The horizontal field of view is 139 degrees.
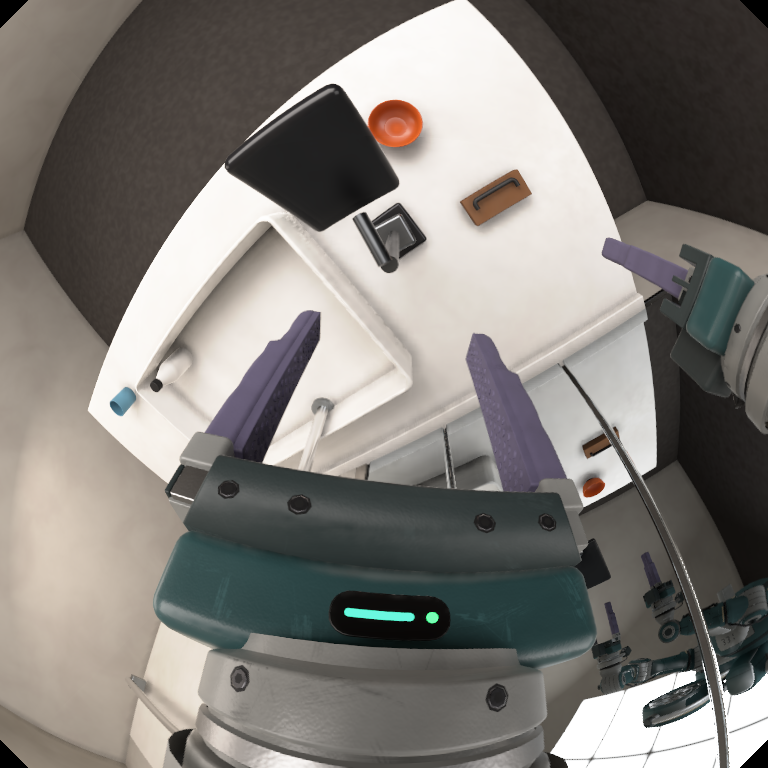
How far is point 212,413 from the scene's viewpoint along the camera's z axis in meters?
0.91

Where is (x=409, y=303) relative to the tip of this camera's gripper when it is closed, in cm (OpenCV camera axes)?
(5.1, -15.4, 52.2)

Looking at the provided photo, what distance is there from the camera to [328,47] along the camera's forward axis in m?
0.84

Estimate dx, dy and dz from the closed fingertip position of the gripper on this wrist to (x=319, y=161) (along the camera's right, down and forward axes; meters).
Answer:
(-0.065, -0.176, 0.067)

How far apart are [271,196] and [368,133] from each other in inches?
4.30

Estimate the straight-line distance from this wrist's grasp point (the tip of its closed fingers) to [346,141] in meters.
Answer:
0.20

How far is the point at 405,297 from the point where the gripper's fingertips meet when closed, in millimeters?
542

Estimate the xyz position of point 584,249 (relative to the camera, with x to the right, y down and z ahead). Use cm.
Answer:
(45.9, -30.8, 57.6)

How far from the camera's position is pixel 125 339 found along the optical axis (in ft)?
2.51

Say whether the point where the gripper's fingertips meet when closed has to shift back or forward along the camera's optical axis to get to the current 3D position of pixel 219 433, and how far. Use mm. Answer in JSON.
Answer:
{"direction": "back", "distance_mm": 86}

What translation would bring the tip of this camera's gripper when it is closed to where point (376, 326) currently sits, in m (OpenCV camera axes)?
(-0.022, -0.095, 0.488)

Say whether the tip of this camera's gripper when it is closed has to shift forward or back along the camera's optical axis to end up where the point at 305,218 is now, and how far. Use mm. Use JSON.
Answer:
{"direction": "forward", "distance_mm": 143}

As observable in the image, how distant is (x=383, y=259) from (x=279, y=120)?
18.1 centimetres

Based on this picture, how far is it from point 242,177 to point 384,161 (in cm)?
14.1

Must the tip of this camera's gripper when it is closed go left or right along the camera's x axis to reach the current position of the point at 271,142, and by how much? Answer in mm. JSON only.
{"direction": "left", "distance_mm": 96}

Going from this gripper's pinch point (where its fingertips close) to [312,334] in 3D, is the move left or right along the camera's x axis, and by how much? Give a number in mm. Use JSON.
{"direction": "left", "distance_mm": 40}

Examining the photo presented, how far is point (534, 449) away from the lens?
0.09 meters

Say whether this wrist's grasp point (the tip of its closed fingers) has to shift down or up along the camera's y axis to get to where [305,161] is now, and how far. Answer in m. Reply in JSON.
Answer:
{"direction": "up", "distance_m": 0.172}

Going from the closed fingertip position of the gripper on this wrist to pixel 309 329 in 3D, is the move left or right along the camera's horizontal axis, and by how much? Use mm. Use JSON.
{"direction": "left", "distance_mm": 41}

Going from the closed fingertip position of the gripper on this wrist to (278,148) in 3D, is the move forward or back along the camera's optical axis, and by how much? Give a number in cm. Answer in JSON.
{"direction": "forward", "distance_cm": 3.3}
